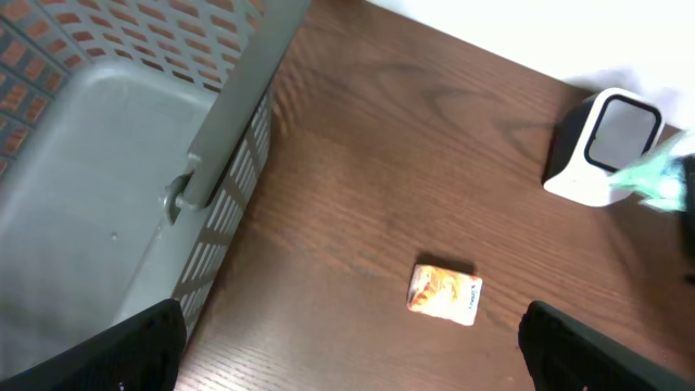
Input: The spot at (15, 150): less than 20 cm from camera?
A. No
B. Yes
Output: A.
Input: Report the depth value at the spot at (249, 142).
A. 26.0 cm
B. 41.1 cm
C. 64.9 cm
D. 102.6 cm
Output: A.
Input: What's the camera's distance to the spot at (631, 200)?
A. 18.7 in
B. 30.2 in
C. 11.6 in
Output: A.
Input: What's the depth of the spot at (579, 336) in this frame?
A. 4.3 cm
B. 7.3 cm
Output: B.
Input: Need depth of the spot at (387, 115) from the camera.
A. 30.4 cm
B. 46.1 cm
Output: B.
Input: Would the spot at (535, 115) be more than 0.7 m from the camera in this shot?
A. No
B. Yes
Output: A.
